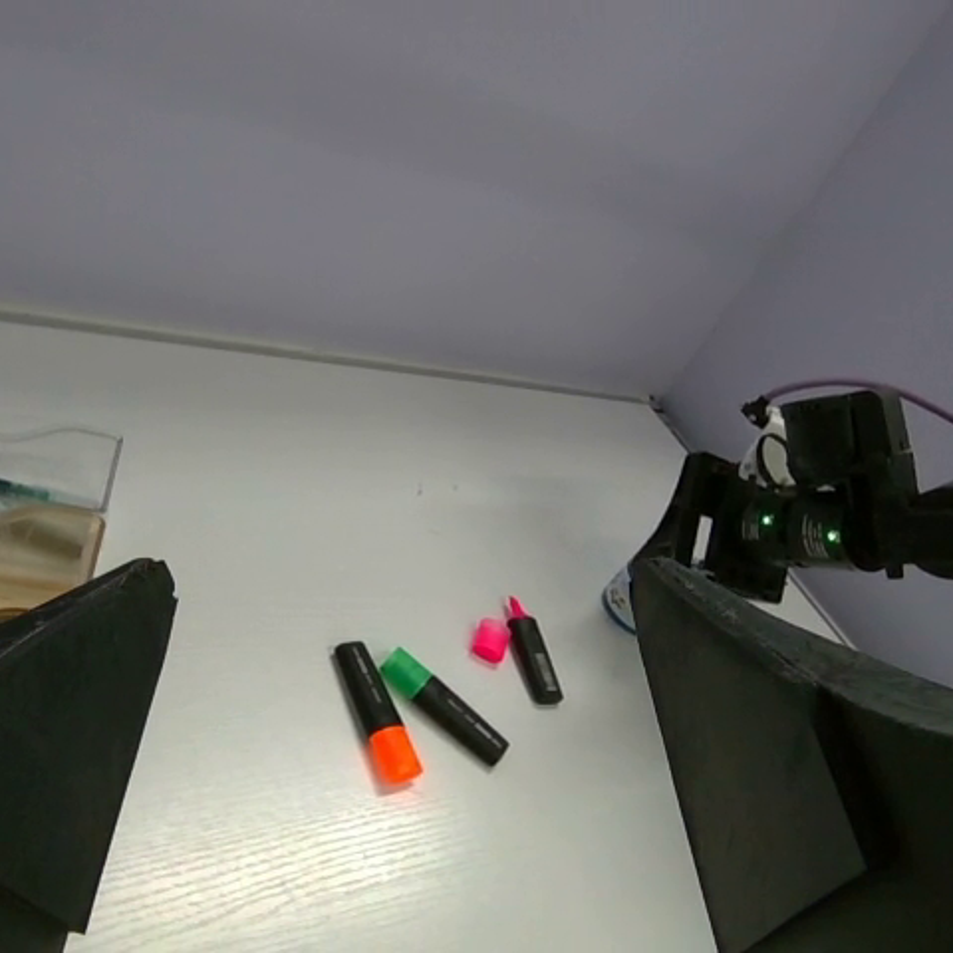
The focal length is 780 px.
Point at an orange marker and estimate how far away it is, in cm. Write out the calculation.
Location: (392, 749)
Opposite edges: (345, 644), (404, 781)
Apparent size = √((404 − 345)² + (781 − 644)²) = 149 px
True size ≈ 10.3 cm
Distance from the camera = focal length × true size / apparent size = 780 × 10.3 / 149 = 53.9 cm
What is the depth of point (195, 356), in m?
0.737
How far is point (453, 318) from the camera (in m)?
0.882
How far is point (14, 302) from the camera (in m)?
0.682
